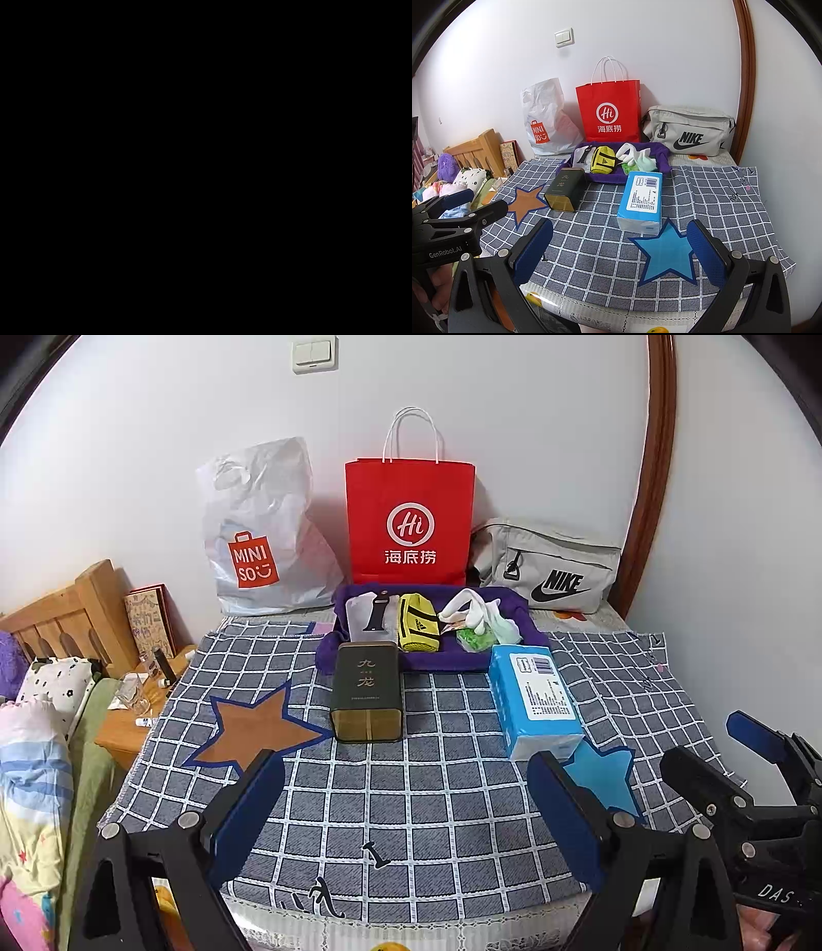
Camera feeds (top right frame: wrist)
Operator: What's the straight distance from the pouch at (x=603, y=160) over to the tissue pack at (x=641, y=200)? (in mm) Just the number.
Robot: 236
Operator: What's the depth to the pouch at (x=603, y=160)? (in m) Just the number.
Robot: 0.525
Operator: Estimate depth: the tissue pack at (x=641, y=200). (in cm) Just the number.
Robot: 34.0
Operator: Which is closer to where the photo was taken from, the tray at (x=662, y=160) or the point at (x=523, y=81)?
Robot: tray at (x=662, y=160)
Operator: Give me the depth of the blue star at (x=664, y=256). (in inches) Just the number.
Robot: 11.0
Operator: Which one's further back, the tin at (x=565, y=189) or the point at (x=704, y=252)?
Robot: tin at (x=565, y=189)
